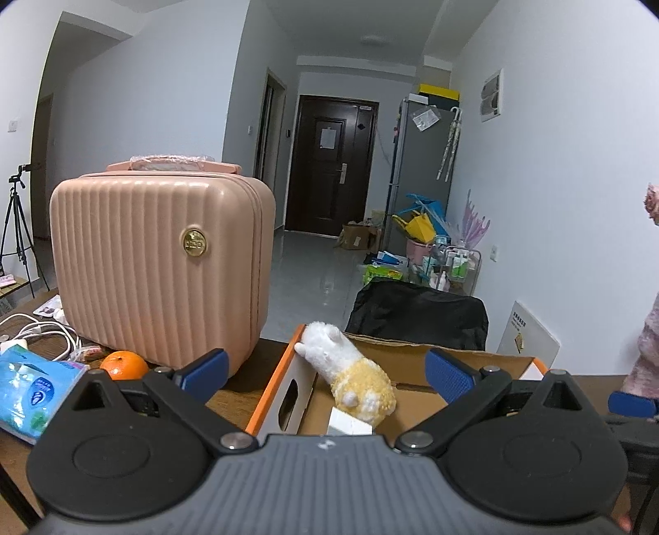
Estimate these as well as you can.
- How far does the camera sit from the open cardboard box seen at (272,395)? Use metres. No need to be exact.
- About 0.25 m.
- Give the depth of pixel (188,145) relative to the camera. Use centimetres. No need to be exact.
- Roughly 232 cm from the viewpoint.
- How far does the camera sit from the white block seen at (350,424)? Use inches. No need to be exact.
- I'd say 9 in.
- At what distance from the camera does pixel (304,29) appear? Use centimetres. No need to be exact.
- Its depth is about 278 cm.
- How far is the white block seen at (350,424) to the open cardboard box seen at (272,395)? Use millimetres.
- 72 mm
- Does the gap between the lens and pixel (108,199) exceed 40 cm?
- no
